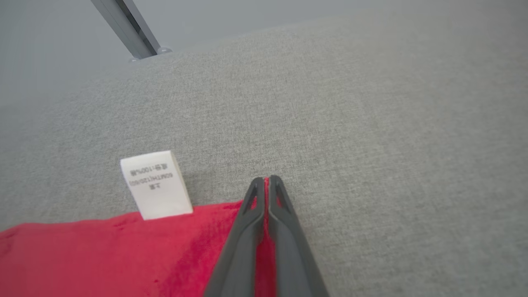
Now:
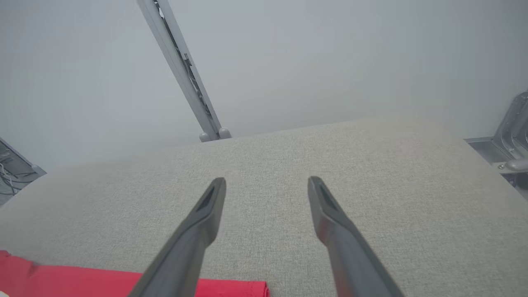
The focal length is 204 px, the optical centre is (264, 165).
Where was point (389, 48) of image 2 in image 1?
out of view
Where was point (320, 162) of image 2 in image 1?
[381, 72]
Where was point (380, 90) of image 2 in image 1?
out of view
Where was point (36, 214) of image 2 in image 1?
out of view
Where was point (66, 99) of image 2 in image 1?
out of view
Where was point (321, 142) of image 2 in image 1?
[365, 34]
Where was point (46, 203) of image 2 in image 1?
out of view
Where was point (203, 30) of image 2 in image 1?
out of view
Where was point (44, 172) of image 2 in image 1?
out of view
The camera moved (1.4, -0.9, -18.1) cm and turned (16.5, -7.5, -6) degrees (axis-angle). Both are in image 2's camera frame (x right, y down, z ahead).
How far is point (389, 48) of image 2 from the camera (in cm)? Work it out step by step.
Same point in image 1: out of view, so can't triangulate
Depth ~ 50.2 cm
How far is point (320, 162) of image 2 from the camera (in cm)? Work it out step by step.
Same point in image 1: (381, 72)
Lens distortion: small
Corrected for the turn = (381, 72) rotated by (-16.5, 7.5, 6) degrees = (415, 145)
Parallax in x = 415 - 320 = 95 px
Pixels from centre = 415 - 264 = 151 px
Depth = (focal length * move right - pixels from centre * move ahead) / parallax = (204 * 1.4 - 151 * (-18.1)) / 95 = (285.6 - (-2733.1)) / 95 = 3018.7 / 95 = 31.8 cm
